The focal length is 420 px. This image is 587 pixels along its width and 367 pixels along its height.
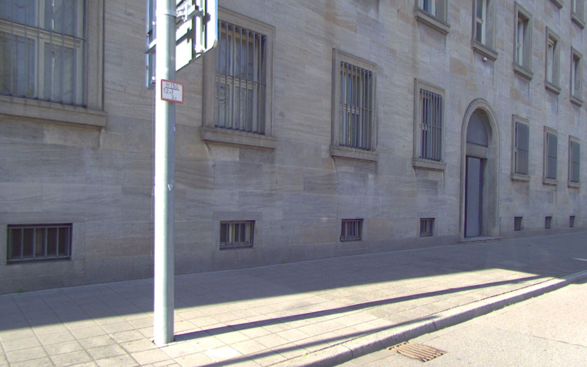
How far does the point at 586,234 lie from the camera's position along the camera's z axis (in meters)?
18.9

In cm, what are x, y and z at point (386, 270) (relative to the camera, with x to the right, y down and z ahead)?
(182, 165, 827)

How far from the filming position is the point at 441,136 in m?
13.0

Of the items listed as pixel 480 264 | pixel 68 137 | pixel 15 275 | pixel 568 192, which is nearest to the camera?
pixel 15 275

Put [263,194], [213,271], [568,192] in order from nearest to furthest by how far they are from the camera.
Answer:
1. [213,271]
2. [263,194]
3. [568,192]

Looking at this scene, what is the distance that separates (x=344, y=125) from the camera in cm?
1061

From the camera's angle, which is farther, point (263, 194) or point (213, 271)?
point (263, 194)

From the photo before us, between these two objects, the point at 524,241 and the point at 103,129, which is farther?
the point at 524,241

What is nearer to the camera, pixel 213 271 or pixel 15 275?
pixel 15 275

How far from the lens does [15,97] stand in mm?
5975

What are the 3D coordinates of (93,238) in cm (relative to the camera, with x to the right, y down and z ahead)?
(-305, 81, 639)

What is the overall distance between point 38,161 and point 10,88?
1074 millimetres

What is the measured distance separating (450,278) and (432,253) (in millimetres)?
3098

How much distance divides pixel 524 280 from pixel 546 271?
1.56 metres

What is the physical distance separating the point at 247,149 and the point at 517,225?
515 inches

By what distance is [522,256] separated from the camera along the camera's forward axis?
11119 millimetres

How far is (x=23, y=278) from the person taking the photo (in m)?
5.73

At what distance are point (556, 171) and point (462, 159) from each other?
833 centimetres

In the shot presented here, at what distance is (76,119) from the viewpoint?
20.4 ft

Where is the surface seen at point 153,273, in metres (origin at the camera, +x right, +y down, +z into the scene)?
(-2.33, 1.44, 6.95)

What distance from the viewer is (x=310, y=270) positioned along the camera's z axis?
26.2 ft

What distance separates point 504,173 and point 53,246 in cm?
1493

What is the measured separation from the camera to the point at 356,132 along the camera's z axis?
36.1 ft
